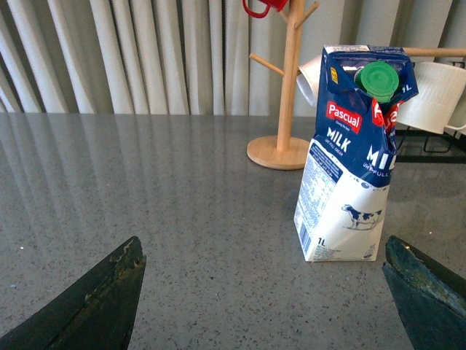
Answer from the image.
Point to a carton. Answer: (353, 153)
